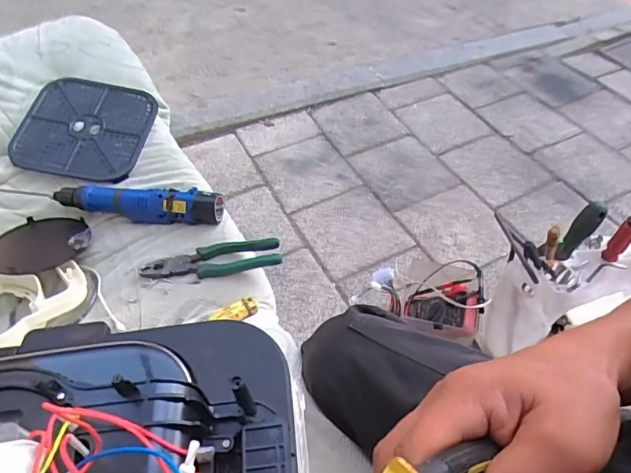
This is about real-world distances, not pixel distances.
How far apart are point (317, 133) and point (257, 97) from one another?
8.49 inches

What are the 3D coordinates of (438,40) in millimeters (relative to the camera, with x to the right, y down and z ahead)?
(438, -702, 1686)

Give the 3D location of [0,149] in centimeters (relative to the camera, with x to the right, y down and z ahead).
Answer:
(-53.4, -14.7, 77.8)

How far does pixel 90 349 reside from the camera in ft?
1.318

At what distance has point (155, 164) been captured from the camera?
0.794m

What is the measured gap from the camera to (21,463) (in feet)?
0.874

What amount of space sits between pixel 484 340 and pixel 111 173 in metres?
0.781

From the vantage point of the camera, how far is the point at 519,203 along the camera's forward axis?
1.280 metres

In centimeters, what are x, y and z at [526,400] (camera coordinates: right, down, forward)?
(10.9, 8.5, 24.5)

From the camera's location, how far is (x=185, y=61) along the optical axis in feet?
5.092

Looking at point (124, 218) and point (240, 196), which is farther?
point (240, 196)

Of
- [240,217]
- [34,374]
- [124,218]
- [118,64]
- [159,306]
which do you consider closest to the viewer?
[34,374]

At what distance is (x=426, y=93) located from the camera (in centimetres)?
156.6

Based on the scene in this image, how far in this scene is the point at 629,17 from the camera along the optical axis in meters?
2.058

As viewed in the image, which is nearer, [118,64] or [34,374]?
[34,374]

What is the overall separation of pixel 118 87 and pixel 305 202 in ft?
1.860

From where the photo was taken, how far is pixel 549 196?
4.260 feet

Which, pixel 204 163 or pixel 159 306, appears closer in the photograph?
pixel 159 306

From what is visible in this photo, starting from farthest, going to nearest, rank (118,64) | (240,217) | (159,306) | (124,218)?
(240,217) > (118,64) > (124,218) > (159,306)

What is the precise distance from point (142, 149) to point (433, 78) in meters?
1.133

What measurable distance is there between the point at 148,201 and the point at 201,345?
36.6 centimetres

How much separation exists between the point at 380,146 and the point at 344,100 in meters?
0.211

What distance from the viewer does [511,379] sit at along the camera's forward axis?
255mm
